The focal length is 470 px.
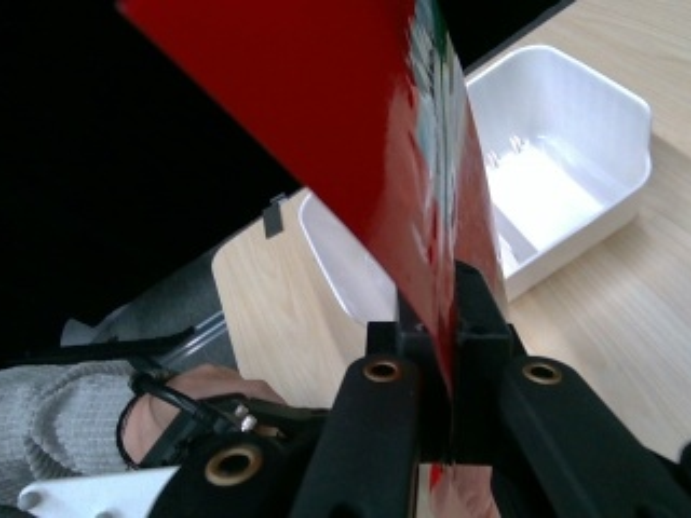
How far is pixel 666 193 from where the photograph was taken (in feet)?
1.094

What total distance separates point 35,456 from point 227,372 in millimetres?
161

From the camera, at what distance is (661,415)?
0.873ft

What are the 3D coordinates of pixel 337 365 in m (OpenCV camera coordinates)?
(-0.005, 0.090, 0.397)

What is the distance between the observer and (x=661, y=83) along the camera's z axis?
0.385m

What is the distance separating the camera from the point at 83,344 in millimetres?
1446

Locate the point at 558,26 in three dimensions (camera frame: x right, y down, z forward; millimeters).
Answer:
(229, -250, 483)

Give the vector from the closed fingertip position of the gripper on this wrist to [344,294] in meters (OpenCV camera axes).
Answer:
(-0.019, 0.019, 0.227)

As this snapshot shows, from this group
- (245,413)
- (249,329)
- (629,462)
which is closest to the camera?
(629,462)

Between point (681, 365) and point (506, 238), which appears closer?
point (681, 365)

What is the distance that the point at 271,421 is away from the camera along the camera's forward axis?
0.863ft

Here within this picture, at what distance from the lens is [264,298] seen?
48.1 centimetres

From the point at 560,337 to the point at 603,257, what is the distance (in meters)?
0.071

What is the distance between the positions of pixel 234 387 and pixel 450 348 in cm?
25.9

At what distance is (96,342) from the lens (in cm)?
148.6

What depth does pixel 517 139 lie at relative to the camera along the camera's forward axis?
42.0 centimetres

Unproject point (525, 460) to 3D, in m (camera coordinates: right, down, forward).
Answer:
(0.024, 0.027, 0.060)

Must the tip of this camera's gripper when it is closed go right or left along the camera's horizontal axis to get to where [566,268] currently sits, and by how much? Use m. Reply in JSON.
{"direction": "right", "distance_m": 0.149}

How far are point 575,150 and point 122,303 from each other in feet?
4.460

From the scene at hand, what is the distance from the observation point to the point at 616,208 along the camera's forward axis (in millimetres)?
306

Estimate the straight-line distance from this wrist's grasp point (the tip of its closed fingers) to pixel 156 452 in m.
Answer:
0.178

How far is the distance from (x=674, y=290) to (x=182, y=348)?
4.448ft

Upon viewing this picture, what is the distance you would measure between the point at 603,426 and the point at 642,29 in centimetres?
51.1

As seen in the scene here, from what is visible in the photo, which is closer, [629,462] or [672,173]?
[629,462]

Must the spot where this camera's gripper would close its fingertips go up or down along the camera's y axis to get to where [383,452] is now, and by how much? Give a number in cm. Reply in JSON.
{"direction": "down", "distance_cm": 1.7}

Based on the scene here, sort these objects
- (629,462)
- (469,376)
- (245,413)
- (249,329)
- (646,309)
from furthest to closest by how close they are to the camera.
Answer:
(249,329) > (646,309) > (245,413) > (469,376) > (629,462)
